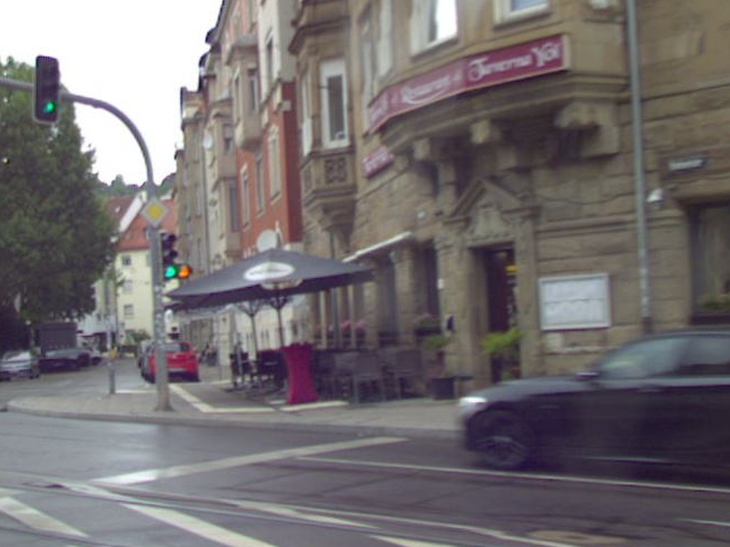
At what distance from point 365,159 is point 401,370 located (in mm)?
6753

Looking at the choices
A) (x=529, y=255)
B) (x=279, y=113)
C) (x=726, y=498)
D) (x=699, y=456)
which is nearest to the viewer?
(x=726, y=498)

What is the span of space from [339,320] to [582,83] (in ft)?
44.8

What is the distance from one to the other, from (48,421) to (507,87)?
989cm

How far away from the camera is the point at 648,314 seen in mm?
16260

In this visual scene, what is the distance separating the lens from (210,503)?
30.9 feet

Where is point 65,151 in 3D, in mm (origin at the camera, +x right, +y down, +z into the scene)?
(-19362, -7756, 70261)

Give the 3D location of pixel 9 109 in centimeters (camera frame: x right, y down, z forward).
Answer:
(-2216, -1007, 6740)

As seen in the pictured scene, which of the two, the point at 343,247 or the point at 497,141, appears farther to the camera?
the point at 343,247

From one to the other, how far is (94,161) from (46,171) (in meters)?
4.22

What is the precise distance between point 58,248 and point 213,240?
13.1m

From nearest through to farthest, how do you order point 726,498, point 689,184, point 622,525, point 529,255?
point 622,525, point 726,498, point 689,184, point 529,255

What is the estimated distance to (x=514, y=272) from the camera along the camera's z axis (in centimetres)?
1751

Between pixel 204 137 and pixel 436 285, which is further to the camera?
pixel 204 137

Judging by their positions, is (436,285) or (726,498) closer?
(726,498)

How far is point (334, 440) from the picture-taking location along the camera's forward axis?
15326 mm

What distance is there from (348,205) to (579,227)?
1006 centimetres

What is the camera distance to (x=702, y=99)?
15996 millimetres

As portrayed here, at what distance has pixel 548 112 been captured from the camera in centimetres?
1695

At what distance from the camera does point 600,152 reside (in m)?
16.6

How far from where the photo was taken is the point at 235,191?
51494mm

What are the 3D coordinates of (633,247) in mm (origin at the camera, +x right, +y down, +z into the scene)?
(3680, -333, 16487)

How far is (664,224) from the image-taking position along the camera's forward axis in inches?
643
